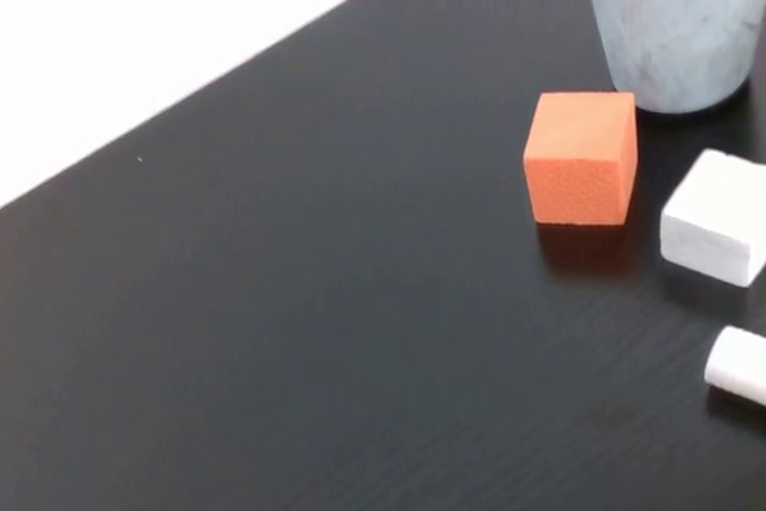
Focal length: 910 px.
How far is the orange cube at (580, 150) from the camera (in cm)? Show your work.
Physical span ≈ 5.1 cm
Edges: (580, 93), (580, 224)
Apparent span = 224 - 93 = 131 px
Distance = focal length · physical span / apparent span = 910 · 5.1 / 131 = 35.4 cm
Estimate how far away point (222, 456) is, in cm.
35.5
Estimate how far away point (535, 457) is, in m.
0.32
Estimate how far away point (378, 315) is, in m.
0.38
